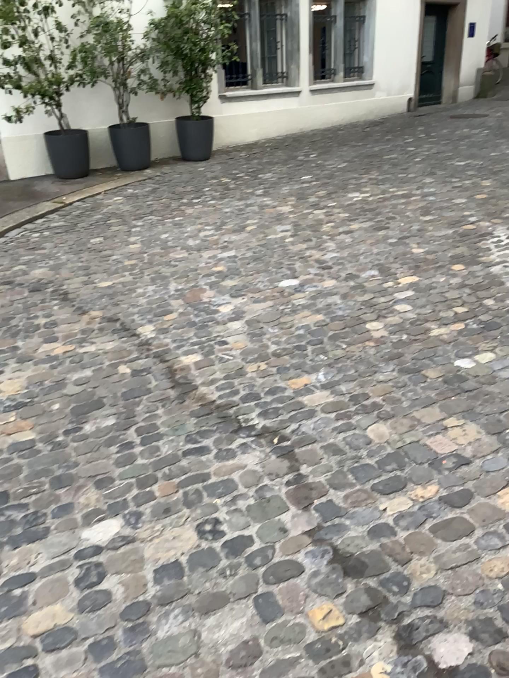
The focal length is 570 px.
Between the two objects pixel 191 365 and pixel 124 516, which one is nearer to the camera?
pixel 124 516

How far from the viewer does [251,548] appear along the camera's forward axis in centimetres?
178

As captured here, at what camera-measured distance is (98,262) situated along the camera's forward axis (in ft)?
14.5

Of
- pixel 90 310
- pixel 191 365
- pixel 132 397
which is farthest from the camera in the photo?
pixel 90 310

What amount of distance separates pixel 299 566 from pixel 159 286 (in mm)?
2507

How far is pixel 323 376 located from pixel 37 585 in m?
1.48

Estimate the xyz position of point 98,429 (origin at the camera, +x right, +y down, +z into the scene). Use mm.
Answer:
(-670, 421, 2438)

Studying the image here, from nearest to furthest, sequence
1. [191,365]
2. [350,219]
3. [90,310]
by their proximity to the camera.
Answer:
1. [191,365]
2. [90,310]
3. [350,219]

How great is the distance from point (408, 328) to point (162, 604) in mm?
1930

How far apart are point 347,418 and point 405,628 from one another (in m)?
0.95

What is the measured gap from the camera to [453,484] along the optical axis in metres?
1.96

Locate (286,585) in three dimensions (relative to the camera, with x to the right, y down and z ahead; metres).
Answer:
(0.10, 0.74, 1.65)

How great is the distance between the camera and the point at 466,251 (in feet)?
13.0

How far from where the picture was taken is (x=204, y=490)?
203 cm

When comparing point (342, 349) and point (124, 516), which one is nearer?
point (124, 516)

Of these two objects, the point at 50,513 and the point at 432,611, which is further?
the point at 50,513

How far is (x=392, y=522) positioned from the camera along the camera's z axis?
183 centimetres

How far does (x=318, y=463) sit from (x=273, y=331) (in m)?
1.12

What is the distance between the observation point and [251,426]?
2.36 m

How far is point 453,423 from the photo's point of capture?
88.4 inches

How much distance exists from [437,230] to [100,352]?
2.87 meters

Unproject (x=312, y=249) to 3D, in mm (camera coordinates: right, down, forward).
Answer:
(451, -627, 4285)

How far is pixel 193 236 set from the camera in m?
4.83
